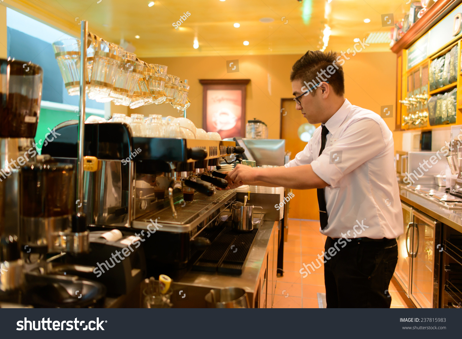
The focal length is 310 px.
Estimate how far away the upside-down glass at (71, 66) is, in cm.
113.0
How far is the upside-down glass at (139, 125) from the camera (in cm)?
125.0
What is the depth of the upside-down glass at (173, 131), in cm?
123.4
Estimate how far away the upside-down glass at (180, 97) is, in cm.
190.8
